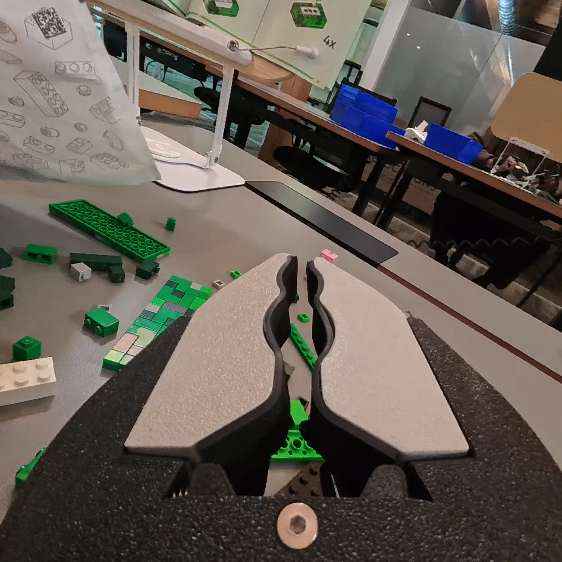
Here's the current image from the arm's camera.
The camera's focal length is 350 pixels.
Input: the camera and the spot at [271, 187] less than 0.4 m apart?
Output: No
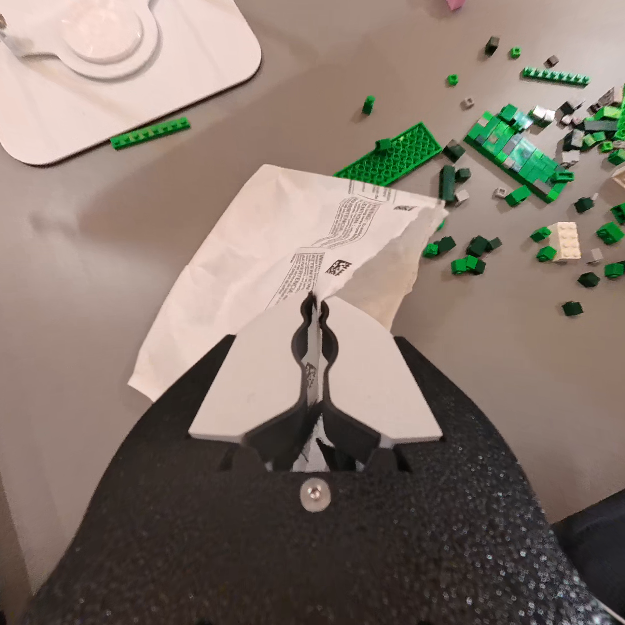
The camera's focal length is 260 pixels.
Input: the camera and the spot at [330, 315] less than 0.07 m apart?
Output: No
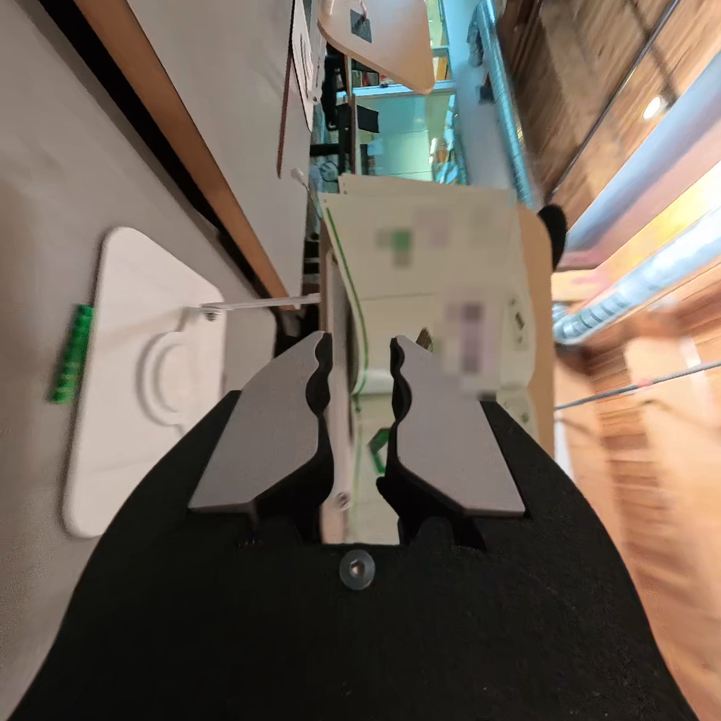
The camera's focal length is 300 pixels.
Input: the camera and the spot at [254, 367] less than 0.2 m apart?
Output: No
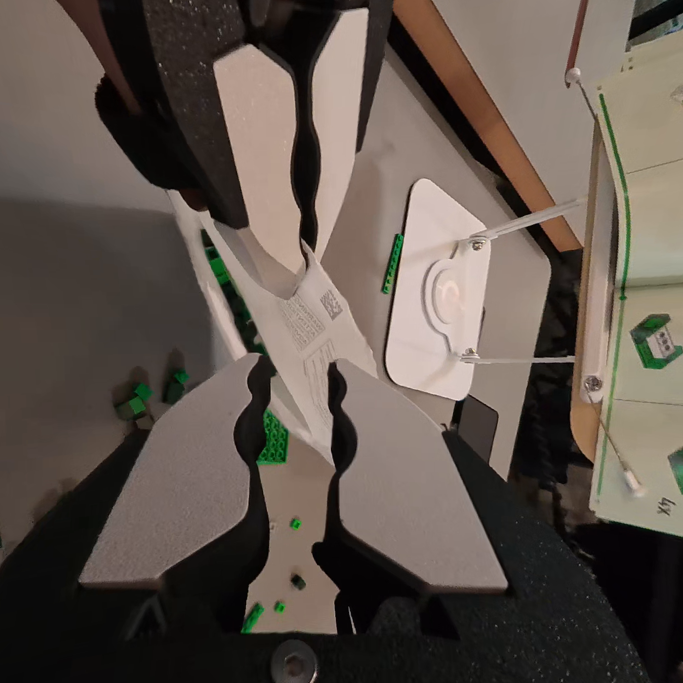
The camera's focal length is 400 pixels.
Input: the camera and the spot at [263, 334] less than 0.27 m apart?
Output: Yes
